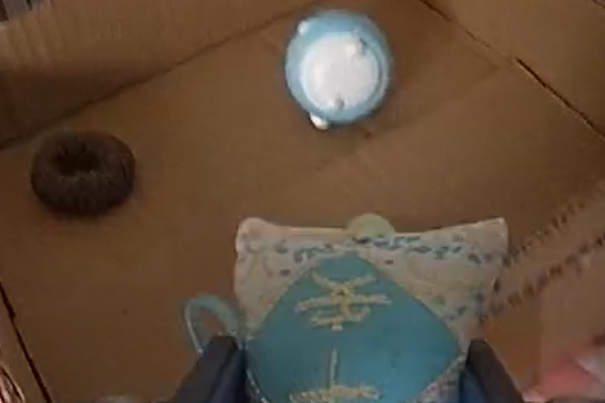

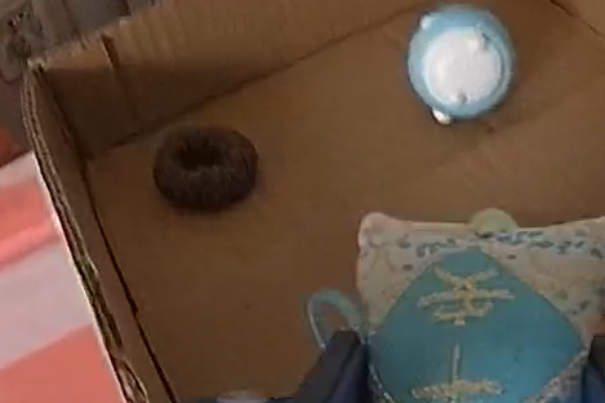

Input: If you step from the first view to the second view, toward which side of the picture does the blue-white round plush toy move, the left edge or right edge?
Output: right edge
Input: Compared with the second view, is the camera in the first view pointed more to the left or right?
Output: right
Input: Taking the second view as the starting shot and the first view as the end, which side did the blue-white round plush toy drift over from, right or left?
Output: right
